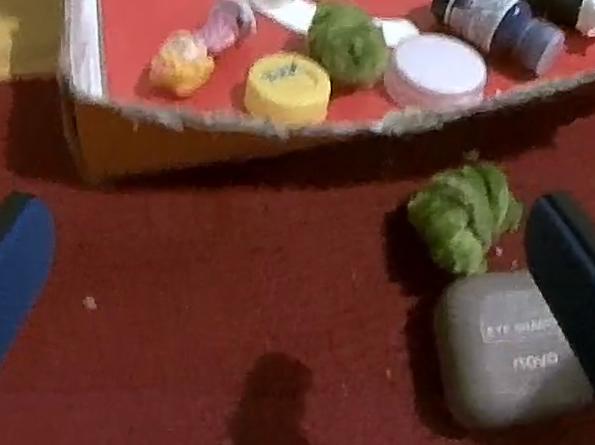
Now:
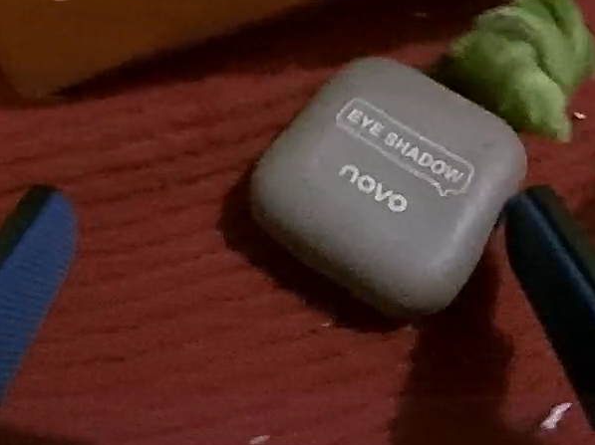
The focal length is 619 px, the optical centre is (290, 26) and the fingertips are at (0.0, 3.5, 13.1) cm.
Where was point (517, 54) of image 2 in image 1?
[453, 218]
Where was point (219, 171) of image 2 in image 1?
[228, 268]
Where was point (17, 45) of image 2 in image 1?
[94, 152]
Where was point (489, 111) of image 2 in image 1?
[428, 256]
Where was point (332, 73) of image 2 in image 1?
[320, 201]
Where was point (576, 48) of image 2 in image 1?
[503, 211]
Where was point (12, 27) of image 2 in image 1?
[93, 142]
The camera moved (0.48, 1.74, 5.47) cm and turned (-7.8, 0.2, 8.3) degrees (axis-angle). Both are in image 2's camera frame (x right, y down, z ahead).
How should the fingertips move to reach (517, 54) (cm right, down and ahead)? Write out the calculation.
Match in image 1: (453, 218)
Lens distortion: large, but it mostly cancels out here
Without the rotation = (453, 218) rotated by (7.8, -0.2, -8.3) degrees = (465, 105)
Shift in x = 465 − 517 = -52 px
Pixels from centre = 465 − 290 = 175 px
Depth = (focal length × move right − pixels from centre × move ahead) / shift = (619 × 0.48 − 175 × 5.47) / (-52) = (297.12 − 957.25) / (-52) = -660.13 / (-52) = 12.7 cm
Right of the camera ≈ 4.9 cm
Down from the camera ≈ 0.6 cm
From the fingertips = (right, down, depth) − fingertips = (4.9, 0.6, 12.7) − (0.0, 3.5, 13.1) = (4.9, -2.9, -0.4) cm
Would the fingertips close on that exact spot? no
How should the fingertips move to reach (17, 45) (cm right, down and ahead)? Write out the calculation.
Match in image 1: (94, 152)
Lens distortion: too large to triangulate
Depth ≈ 13.4 cm
Right of the camera ≈ -6.4 cm
Down from the camera ≈ 0.4 cm
From the fingertips = (right, down, depth) − fingertips = (-6.4, 0.4, 13.4) − (0.0, 3.5, 13.1) = (-6.4, -3.1, 0.3) cm
Would the fingertips close on that exact spot? no
